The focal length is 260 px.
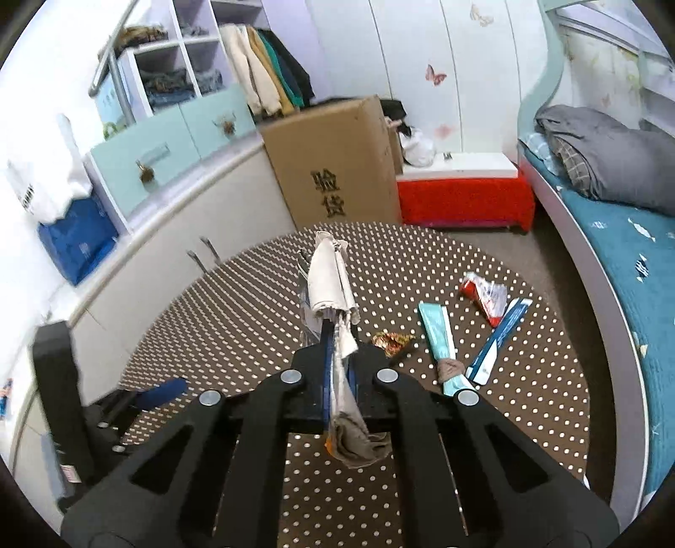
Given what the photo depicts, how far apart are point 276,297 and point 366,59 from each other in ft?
4.900

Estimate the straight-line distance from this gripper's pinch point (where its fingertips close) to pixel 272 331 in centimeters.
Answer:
17.8

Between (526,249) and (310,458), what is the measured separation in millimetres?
1452

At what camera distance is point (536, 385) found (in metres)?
0.153

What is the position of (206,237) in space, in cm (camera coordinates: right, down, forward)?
(-42.3, -7.0, 75.4)

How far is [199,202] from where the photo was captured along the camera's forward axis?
0.722 metres

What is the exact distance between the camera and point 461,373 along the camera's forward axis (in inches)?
7.06

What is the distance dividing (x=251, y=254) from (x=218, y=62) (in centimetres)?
106.5

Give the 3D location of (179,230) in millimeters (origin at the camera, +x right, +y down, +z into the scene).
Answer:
(-467, -85, 657)

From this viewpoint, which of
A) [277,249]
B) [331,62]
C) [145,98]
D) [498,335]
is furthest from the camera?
[331,62]

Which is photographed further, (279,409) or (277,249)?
(277,249)

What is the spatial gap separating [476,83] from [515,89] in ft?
0.805

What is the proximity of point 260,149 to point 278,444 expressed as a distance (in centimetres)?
109.6

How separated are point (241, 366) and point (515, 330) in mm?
284

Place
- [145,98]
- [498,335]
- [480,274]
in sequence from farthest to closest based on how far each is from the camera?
[145,98] > [480,274] > [498,335]

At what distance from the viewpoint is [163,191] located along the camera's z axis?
26.82 inches

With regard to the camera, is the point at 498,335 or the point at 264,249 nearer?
the point at 498,335

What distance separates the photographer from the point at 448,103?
1.221m

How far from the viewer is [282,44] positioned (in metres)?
1.056

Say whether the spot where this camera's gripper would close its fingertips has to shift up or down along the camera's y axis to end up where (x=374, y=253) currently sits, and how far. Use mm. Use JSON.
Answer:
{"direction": "up", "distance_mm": 45}

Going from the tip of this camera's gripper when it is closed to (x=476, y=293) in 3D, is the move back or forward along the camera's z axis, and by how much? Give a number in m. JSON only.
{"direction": "forward", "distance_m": 0.102}

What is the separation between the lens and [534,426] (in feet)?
0.421

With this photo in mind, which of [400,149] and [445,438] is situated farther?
[400,149]

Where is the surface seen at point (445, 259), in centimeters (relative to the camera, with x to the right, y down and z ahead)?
(12.9, -0.1, 30.1)

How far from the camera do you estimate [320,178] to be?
1.012 meters

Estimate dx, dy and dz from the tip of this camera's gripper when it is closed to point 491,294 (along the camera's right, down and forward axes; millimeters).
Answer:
(148, -3, 95)

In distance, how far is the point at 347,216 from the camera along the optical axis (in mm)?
1100
